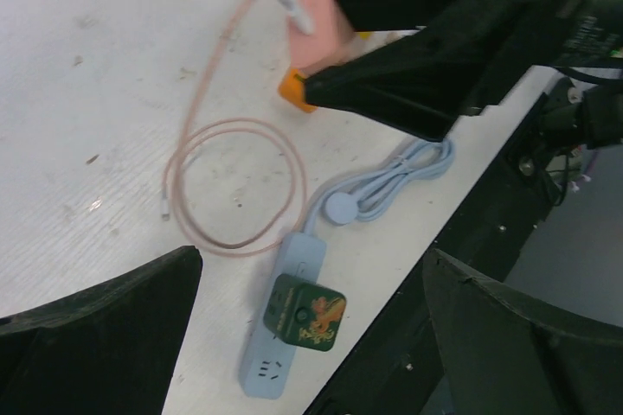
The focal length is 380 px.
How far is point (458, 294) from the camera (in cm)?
10.8
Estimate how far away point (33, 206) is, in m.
0.332
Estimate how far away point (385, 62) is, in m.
0.166
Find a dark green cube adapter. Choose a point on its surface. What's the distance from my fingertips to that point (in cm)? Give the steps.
Where the fingertips would meet: at (310, 254), depth ≈ 14.9 cm
Dark green cube adapter: at (305, 307), depth ≈ 33.8 cm
Ahead = object depth − fingertip depth = 33.8 − 14.9 = 18.9 cm
Right of the fingertips ≈ -1.1 cm
Down from the fingertips ≈ 6.9 cm
Straight-line distance = √(ahead² + right² + down²) = √(18.9² + (-1.1)² + 6.9²) = 20.2 cm
